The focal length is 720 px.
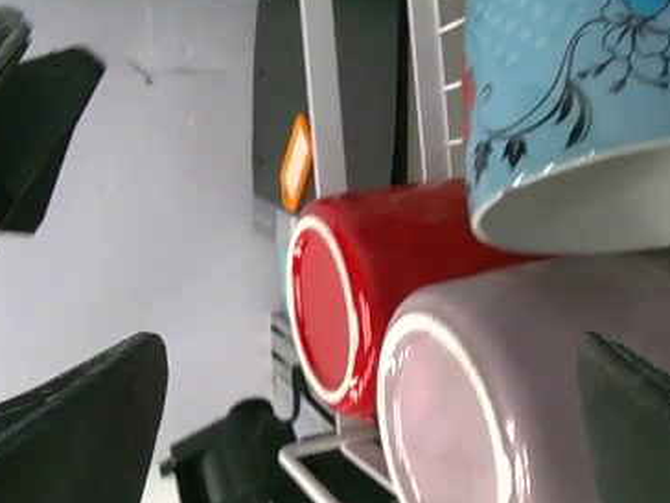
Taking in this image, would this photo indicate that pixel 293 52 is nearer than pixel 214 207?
Yes

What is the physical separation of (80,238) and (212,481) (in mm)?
360

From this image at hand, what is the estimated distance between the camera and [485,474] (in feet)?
0.567

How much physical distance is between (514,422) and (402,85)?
0.334m

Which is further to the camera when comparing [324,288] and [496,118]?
[324,288]

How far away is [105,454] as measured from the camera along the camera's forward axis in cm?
11.8

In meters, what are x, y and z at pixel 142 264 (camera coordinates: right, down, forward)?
(-0.194, 0.013, 0.749)

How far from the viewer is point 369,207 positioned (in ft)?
0.830

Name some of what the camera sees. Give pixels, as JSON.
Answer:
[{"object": "pale mauve ceramic mug", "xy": [573, 409]}]

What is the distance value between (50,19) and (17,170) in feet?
1.537

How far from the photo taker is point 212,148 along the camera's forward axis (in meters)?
0.753

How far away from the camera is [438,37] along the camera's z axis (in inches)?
13.29

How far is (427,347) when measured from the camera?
190 millimetres

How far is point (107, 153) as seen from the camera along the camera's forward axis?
0.719m

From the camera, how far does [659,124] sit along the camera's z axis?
0.130m

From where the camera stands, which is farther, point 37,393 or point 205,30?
point 205,30

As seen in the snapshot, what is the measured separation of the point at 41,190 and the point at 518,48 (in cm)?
20.2

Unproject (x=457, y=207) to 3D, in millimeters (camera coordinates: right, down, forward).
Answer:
(44, -16, 257)
